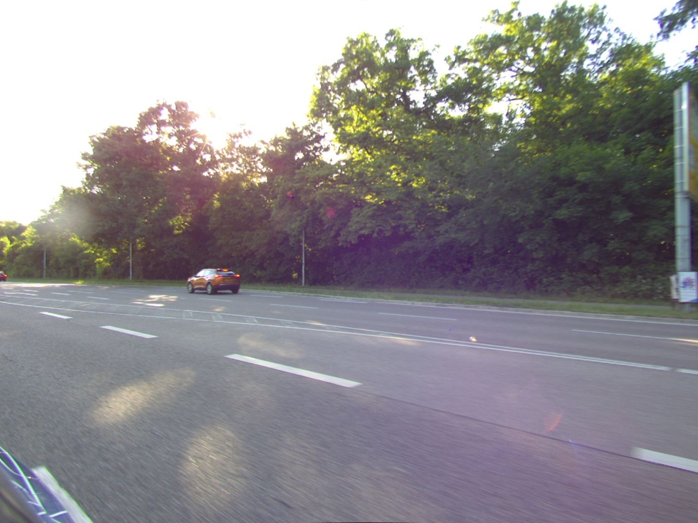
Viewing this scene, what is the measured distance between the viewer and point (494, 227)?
864 inches

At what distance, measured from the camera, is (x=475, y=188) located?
21.4 meters

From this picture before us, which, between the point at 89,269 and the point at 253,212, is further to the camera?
the point at 89,269

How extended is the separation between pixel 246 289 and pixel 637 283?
19.0m

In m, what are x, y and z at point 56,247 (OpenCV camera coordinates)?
(-49.53, -2.28, 76.13)

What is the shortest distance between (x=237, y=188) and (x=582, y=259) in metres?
29.2

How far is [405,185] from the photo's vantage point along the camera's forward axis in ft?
91.2

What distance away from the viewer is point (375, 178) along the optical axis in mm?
24786

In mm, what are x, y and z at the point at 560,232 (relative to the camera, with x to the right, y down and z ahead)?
(9561, -1297, 19236)

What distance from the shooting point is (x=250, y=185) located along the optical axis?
129ft

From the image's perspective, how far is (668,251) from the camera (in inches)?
691

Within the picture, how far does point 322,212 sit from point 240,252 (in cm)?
1642

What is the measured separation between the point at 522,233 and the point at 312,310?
440 inches

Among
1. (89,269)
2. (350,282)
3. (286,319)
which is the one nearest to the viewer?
(286,319)

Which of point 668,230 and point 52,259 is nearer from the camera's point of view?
point 668,230

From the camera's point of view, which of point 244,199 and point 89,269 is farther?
point 89,269

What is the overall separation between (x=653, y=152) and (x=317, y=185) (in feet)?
60.2

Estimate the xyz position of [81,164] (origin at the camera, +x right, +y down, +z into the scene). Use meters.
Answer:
(-37.07, -13.16, 62.04)

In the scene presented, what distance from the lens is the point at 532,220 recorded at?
839 inches

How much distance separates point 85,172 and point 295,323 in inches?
2393

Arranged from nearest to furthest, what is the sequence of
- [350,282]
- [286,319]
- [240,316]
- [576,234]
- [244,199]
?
1. [286,319]
2. [240,316]
3. [576,234]
4. [350,282]
5. [244,199]

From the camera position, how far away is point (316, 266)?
3651cm

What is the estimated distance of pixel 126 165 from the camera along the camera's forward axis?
4286 cm
